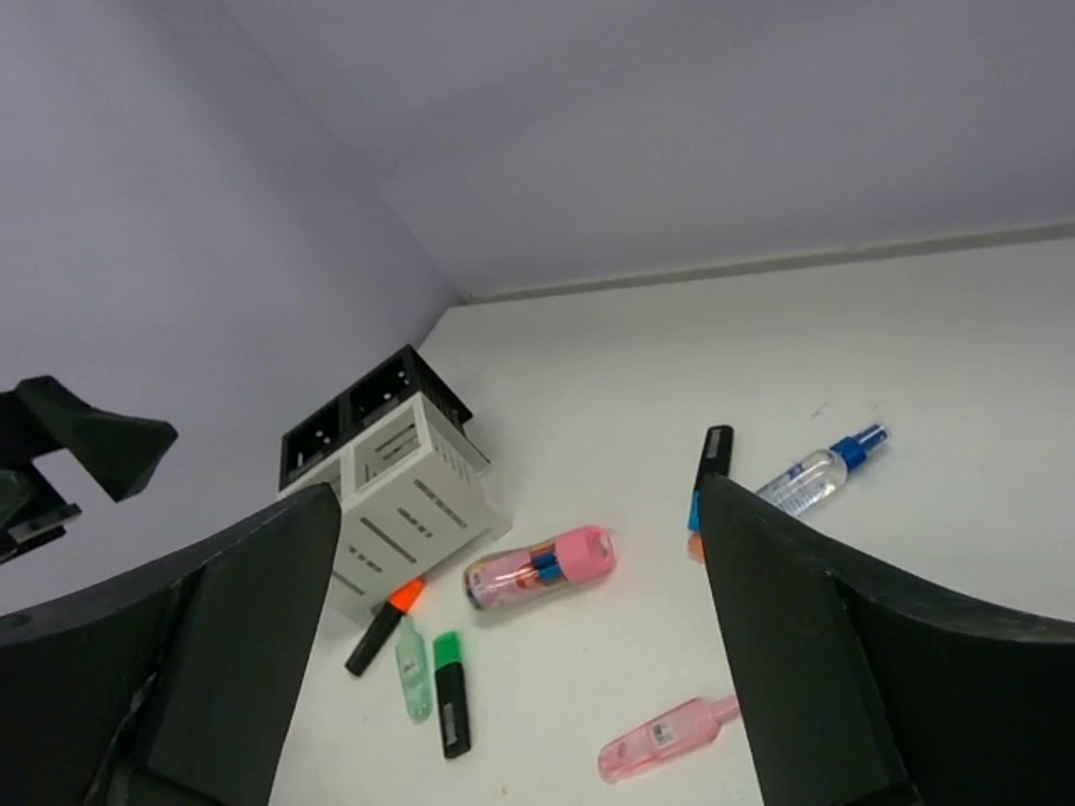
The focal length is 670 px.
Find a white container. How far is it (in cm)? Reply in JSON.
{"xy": [405, 479], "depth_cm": 59.1}
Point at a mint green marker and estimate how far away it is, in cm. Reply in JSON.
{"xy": [412, 664], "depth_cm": 59.5}
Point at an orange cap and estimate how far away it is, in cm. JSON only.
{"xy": [405, 596], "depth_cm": 65.6}
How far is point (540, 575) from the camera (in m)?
0.551
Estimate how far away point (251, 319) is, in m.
0.863
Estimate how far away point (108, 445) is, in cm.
42.2
